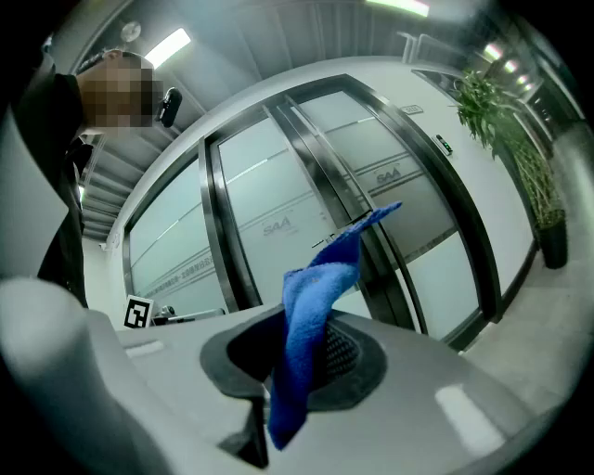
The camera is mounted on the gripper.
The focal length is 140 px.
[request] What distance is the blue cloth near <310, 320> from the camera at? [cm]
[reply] Approximately 8.2 cm.
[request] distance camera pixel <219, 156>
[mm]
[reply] Approximately 1105 mm.
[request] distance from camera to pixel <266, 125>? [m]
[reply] Approximately 1.063 m.
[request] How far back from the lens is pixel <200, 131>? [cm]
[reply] Approximately 122.2 cm.
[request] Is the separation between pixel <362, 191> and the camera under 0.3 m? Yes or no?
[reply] No.
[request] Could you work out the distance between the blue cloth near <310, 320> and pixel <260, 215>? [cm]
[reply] Approximately 90.0 cm.
